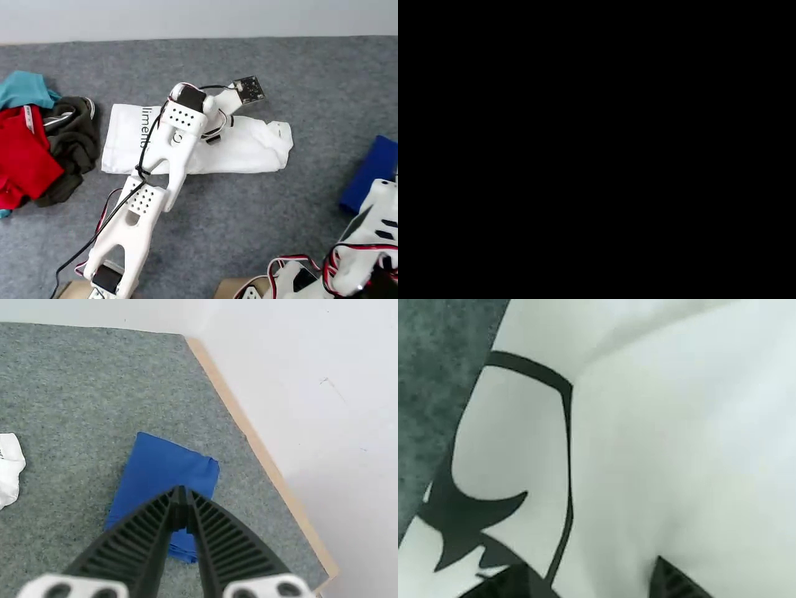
Operator: From where this photo was taken, how far away is the surface at (552, 595)?
A) 85 millimetres
B) 134 millimetres
C) 210 millimetres
D) 330 millimetres
Robot: B
Operator: What's the z-distance of the surface at (764, 516) from the camera?
A) 72 millimetres
B) 128 millimetres
Robot: B
Operator: Where along the depth axis is the surface at (680, 406), counting from the camera?
A) 244 millimetres
B) 128 millimetres
C) 67 millimetres
D) 467 millimetres
Robot: B
